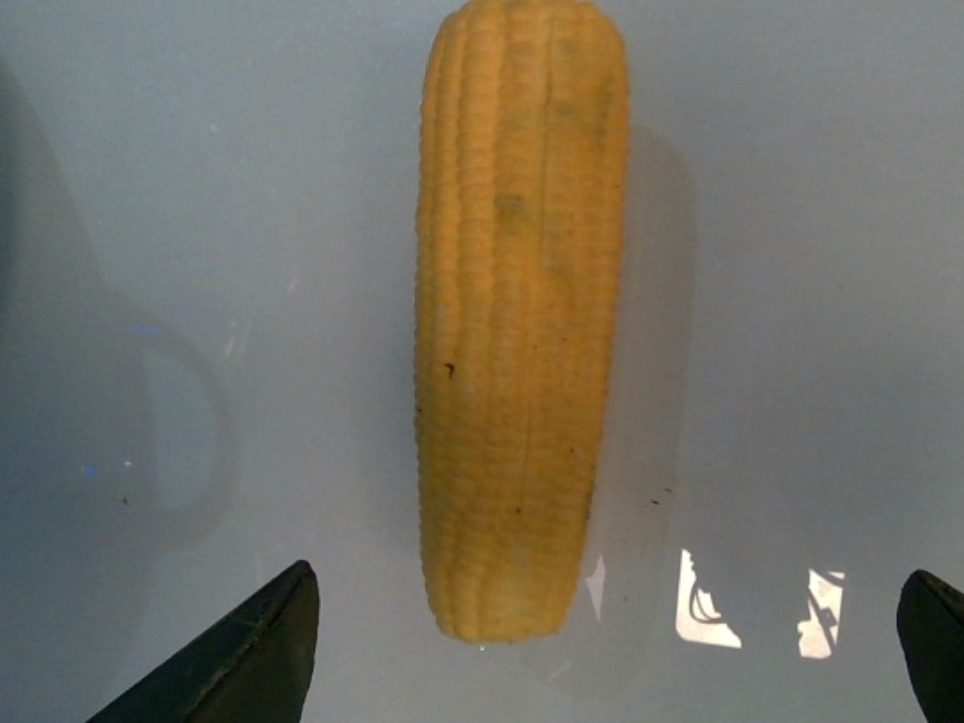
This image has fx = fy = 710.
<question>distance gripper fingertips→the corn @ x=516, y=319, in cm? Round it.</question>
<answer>About 7 centimetres.</answer>
